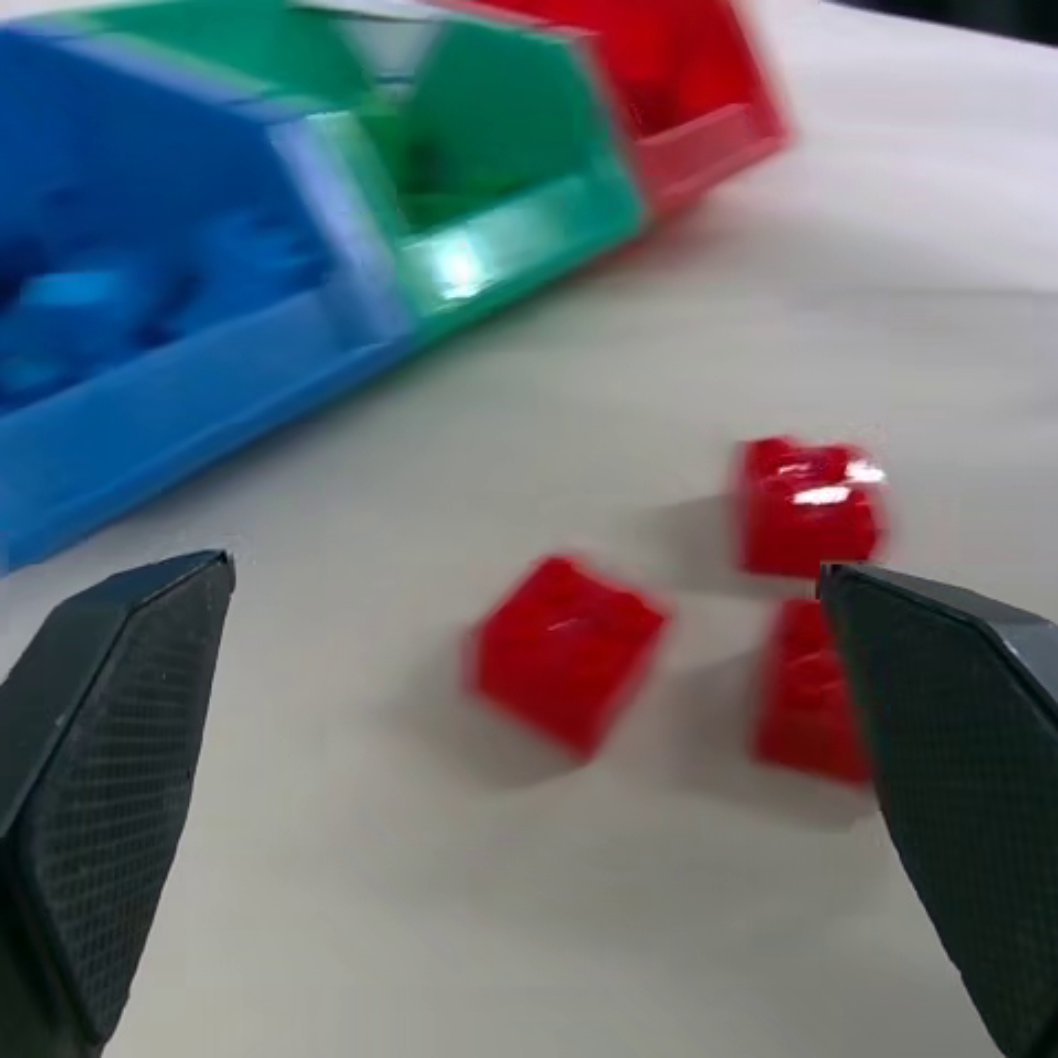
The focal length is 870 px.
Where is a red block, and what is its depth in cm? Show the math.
Location: (563, 651)
Edges: (521, 719), (602, 580)
Apparent span = sqrt((602 - 521)^2 + (719 - 580)^2) = 161 px
Real span: about 3.5 cm
Depth = focal length * real span / apparent span = 870 * 3.5 / 161 = 18.9 cm
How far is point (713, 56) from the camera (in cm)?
38.8
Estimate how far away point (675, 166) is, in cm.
32.8
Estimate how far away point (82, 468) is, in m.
0.193
